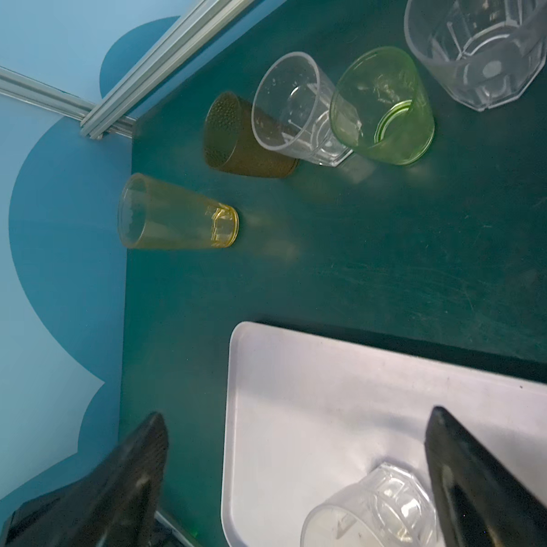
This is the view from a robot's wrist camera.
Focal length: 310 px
the tray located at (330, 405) left-right offset from the jaws	right: 47 mm
the tray along-axis offset from the fingertips	160 mm
